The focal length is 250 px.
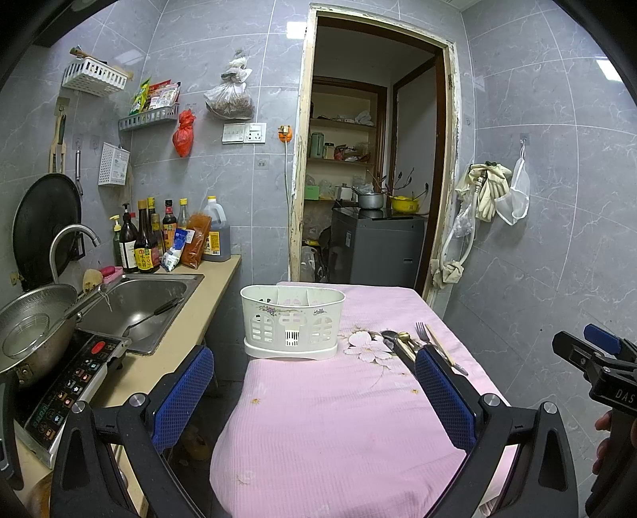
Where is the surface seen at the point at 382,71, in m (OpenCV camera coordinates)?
(0.640, -1.944, 1.639)

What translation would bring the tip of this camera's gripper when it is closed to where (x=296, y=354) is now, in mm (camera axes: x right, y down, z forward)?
(-35, 108, 313)

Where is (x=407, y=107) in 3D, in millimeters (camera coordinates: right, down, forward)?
(746, -1361, 1512)

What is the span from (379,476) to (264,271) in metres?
0.900

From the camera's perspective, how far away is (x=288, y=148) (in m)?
0.850

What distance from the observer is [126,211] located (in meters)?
0.672

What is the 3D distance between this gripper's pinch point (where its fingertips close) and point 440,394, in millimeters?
72

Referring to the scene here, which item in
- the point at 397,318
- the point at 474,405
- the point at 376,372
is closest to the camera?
the point at 474,405

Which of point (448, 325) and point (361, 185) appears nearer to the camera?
point (448, 325)

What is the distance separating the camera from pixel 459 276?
973 mm

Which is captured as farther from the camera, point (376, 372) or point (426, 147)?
point (426, 147)

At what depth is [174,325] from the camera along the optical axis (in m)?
0.492

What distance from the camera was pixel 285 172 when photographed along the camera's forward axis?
0.887 m

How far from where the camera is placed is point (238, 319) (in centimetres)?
109.7

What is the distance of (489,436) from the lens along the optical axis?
0.153 feet

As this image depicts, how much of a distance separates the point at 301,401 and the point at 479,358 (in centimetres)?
96.9

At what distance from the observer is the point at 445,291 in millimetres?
1158

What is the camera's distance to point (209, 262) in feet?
2.884

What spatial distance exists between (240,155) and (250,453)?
36.71 inches

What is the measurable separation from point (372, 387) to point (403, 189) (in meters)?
1.757

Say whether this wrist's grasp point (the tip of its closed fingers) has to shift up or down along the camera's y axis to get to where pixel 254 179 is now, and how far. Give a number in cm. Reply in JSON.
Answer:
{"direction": "up", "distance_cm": 41.8}

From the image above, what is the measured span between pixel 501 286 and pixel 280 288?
0.909m

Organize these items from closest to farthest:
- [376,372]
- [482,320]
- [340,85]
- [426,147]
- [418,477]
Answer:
[418,477], [376,372], [482,320], [426,147], [340,85]

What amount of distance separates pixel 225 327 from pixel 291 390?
0.824 meters

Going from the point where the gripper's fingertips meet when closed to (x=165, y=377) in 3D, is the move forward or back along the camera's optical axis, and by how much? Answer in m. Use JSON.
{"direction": "back", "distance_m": 0.053}

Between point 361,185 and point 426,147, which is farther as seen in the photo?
point 361,185

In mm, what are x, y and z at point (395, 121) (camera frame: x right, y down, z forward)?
(707, -1369, 1744)
